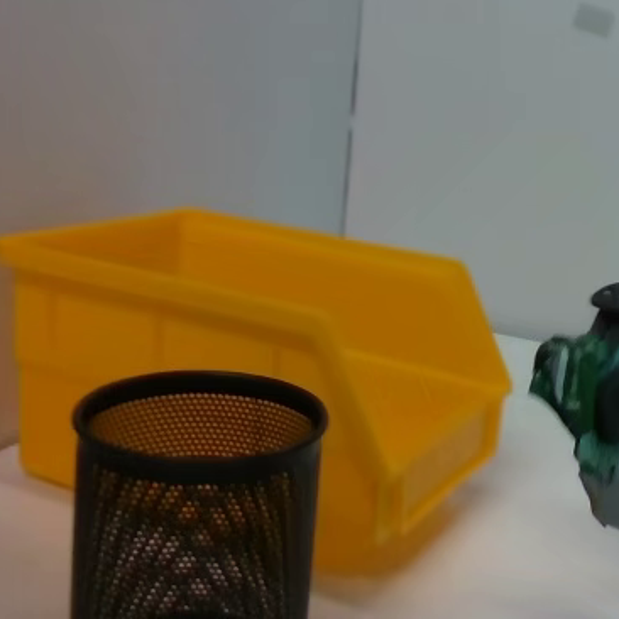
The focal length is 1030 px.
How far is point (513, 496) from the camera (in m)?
0.55
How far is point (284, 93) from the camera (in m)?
0.77
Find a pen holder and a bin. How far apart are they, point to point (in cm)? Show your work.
Pen holder: at (195, 499), depth ≈ 31.2 cm
Bin: at (372, 327), depth ≈ 56.0 cm
Difference in the image plane ≈ 4.1 cm
Depth difference = 56.0 - 31.2 = 24.8 cm
Distance = √(difference in the image plane² + depth difference²) = √(4.1² + 24.8²) = 25.1 cm
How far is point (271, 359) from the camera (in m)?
0.44
